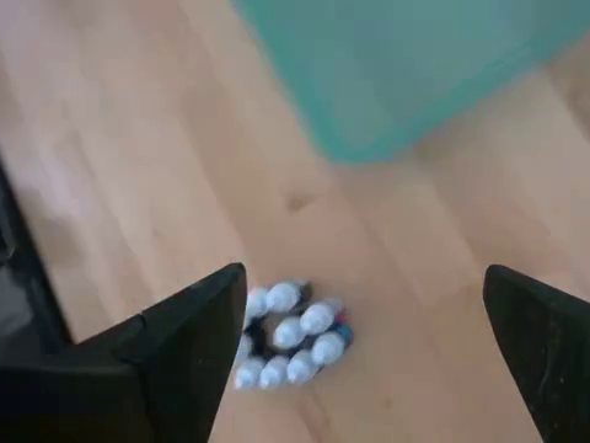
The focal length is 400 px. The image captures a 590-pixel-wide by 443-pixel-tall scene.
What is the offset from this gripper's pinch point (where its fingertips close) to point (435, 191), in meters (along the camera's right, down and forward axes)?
(0.070, -0.038, 0.143)

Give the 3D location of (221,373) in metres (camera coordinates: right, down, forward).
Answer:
(-0.016, 0.033, 0.089)

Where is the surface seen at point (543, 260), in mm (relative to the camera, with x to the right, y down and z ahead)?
(150, 23, 226)

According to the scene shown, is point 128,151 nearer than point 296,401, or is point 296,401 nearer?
point 296,401

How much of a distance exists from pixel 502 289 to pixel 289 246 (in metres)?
0.20

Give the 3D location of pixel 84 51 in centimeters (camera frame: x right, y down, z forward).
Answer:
(-18.2, -14.9, 36.6)

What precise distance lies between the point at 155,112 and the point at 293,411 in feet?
0.84

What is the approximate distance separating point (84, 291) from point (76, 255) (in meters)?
0.03

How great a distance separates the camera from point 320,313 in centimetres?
24.0

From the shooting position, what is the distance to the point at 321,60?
282mm

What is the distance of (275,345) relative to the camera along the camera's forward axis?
277mm

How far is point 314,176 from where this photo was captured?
0.927ft

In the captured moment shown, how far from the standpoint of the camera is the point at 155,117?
1.102ft

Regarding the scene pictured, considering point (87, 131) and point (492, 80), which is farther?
point (87, 131)

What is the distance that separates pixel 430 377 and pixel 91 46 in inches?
15.05

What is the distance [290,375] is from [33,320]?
264 millimetres

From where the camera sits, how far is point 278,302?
249 mm

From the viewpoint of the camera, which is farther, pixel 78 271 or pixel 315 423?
pixel 78 271

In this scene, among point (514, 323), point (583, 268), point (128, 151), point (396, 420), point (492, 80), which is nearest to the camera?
point (514, 323)

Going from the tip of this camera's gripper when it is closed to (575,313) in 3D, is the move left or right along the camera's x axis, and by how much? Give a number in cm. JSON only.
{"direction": "right", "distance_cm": 3.0}

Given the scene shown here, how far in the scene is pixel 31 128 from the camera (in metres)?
0.39

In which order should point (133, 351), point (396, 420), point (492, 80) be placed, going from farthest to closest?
point (396, 420) > point (492, 80) > point (133, 351)

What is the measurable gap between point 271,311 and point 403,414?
0.11m

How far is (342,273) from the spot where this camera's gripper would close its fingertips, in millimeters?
167

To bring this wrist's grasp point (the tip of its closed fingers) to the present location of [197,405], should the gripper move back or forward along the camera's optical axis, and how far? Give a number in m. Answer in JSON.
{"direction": "back", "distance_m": 0.030}

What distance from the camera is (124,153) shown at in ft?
1.14

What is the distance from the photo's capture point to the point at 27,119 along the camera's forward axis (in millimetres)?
389
